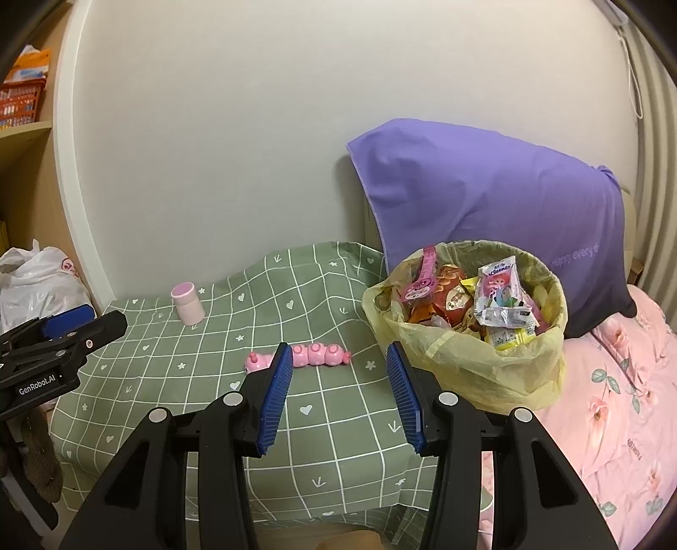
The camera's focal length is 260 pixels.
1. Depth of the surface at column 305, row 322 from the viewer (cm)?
About 41.4 cm.
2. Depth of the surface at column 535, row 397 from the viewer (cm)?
About 21.8 cm.
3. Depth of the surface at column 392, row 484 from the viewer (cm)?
About 23.5 cm.
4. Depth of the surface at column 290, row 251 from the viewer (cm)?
About 47.8 cm.
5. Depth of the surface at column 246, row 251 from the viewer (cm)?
About 49.5 cm.
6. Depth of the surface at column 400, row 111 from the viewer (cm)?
About 41.5 cm.
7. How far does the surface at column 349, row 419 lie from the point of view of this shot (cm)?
About 27.0 cm.
